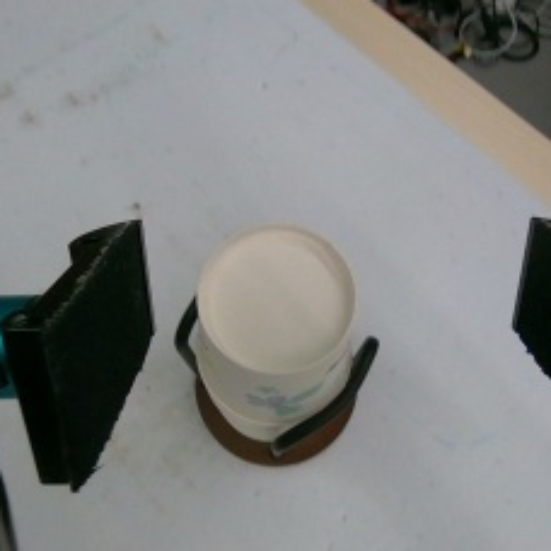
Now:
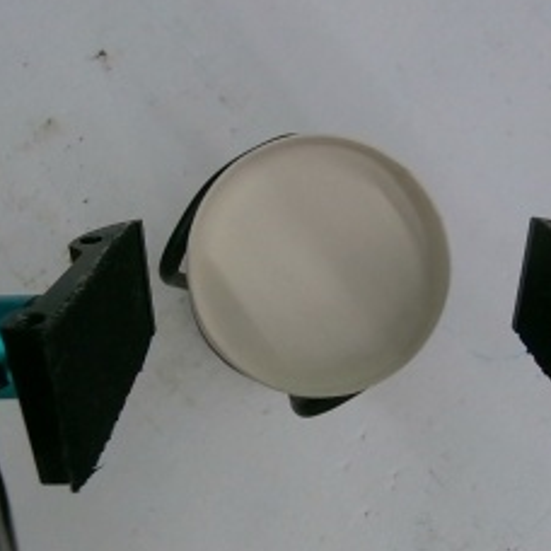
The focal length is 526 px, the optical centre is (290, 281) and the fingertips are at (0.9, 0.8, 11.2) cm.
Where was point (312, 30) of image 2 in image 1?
[297, 187]
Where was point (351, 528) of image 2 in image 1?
out of view
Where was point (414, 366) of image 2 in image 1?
[383, 449]
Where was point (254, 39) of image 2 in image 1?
[252, 194]
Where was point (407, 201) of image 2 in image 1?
[337, 271]
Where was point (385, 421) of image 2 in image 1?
[363, 502]
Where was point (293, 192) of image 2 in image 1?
[262, 261]
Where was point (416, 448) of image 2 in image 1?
[394, 527]
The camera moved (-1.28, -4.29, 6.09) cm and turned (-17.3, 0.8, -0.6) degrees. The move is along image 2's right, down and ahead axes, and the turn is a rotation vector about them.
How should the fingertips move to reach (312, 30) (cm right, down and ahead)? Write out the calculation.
In image 1: (297, 187)
Lens distortion: small, but there's too little parallax to triangulate reliably
Depth by eye ≈ 31.0 cm
Right of the camera = (x - centre x) · depth / focal length = (312 - 290) · 31.0 / 526 = 1.3 cm
Down from the camera = (y - centre y) · depth / focal length = (30 - 281) · 31.0 / 526 = -14.8 cm
Offset = (right, down, depth) - fingertips = (1.3, -14.8, 31.0) - (0.9, 0.8, 11.2) = (0.4, -15.6, 19.8) cm
Would closing now pinch that exact spot? no
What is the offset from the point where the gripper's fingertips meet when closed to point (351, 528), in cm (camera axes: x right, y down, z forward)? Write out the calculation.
In image 1: out of view, so can't triangulate
Depth by eye ≈ 28.8 cm
Right of the camera = (x - centre x) · depth / focal length = (351 - 290) · 28.8 / 526 = 3.3 cm
Down from the camera = (y - centre y) · depth / focal length = (528 - 281) · 28.8 / 526 = 13.5 cm
Offset = (right, down, depth) - fingertips = (3.3, 13.5, 28.8) - (0.9, 0.8, 11.2) = (2.4, 12.7, 17.6) cm
Would closing now pinch that exact spot? no
